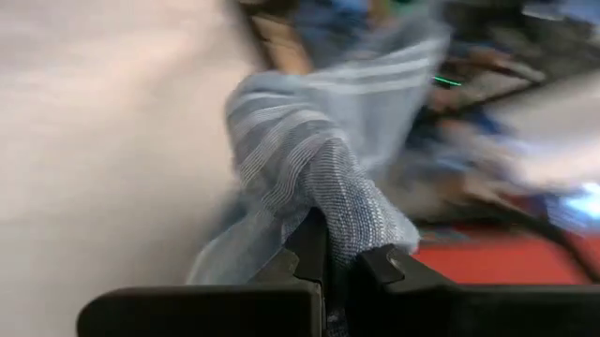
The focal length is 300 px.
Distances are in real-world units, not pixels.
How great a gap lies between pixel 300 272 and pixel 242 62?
649 millimetres

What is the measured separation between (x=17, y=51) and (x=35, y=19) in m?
0.053

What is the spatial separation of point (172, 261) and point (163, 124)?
20.9cm

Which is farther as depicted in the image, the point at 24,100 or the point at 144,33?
the point at 144,33

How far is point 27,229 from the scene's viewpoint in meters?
0.311

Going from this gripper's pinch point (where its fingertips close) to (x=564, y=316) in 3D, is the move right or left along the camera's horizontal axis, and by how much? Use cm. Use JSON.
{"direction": "right", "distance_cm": 2.1}

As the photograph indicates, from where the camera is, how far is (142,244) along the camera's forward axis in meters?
0.407

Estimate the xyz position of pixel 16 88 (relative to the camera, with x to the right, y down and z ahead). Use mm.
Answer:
(-318, -93, 334)

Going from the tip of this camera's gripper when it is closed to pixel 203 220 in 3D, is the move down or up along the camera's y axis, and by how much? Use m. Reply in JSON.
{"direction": "down", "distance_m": 0.061}

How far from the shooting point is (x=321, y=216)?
0.321ft

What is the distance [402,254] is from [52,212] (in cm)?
39.8

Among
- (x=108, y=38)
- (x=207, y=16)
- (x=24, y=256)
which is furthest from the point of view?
(x=207, y=16)

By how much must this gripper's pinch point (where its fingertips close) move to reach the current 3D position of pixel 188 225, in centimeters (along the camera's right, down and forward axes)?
(-18.8, 6.5, 36.3)

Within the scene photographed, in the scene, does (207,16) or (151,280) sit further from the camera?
(207,16)

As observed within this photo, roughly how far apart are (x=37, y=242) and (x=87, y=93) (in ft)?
0.632

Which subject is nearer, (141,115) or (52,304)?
(52,304)

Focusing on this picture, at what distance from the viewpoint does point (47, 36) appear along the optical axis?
1.224ft

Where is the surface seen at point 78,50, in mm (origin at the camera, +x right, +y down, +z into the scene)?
(-296, -161, 396)

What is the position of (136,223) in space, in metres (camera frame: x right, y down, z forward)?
(-0.225, 0.070, 0.408)

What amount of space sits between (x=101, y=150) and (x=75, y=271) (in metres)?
0.148

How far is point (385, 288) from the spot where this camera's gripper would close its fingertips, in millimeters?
54

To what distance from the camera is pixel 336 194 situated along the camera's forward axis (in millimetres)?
98

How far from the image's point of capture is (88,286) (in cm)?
34.9

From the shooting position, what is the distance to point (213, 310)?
35 mm

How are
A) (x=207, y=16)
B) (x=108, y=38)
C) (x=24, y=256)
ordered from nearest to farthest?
(x=24, y=256) → (x=108, y=38) → (x=207, y=16)

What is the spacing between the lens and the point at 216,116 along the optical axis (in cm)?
56.3

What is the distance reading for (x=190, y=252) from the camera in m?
0.464
